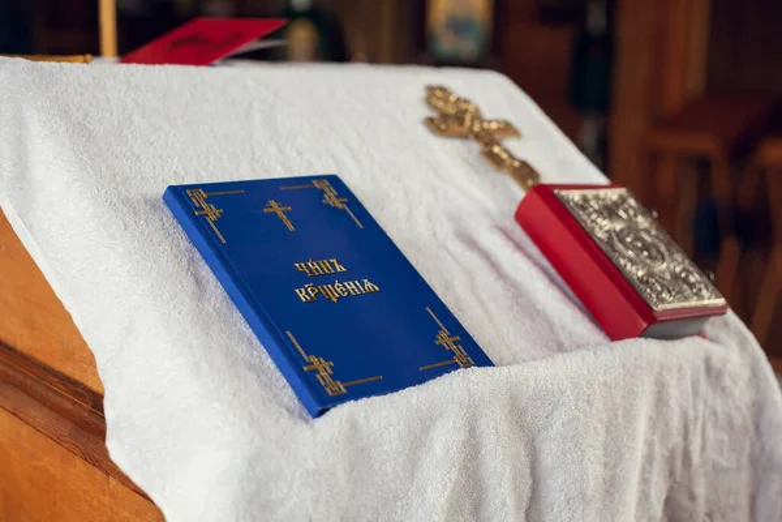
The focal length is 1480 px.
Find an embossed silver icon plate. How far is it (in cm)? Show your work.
Position in the image: (640, 248)
Opposite edges: (554, 189), (720, 306)
Apparent size = √((720 − 554)² + (306 − 189)²) = 203 px
Physical size ≈ 19.0 cm
Distance = focal length × physical size / apparent size = 1480 × 19.0 / 203 = 138.5 cm
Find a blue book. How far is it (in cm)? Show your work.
Position in the image: (322, 286)
Opposite edges: (168, 187), (439, 375)
Apparent size = √((439 − 168)² + (375 − 187)²) = 330 px
Physical size ≈ 26.7 cm
Distance = focal length × physical size / apparent size = 1480 × 26.7 / 330 = 119.7 cm
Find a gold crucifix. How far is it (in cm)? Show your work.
Position in the image: (478, 132)
Opposite edges: (426, 92), (538, 180)
Apparent size = √((538 − 426)² + (180 − 92)²) = 142 px
Physical size ≈ 14.8 cm
Distance = focal length × physical size / apparent size = 1480 × 14.8 / 142 = 154.3 cm
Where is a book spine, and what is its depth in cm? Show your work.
Position in the image: (246, 304)
Opposite edges: (166, 189), (322, 411)
Apparent size = √((322 − 166)² + (411 − 189)²) = 271 px
Physical size ≈ 21.0 cm
Distance = focal length × physical size / apparent size = 1480 × 21.0 / 271 = 114.7 cm
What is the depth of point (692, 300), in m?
1.36
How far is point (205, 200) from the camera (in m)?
1.22
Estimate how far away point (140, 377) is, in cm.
112.1
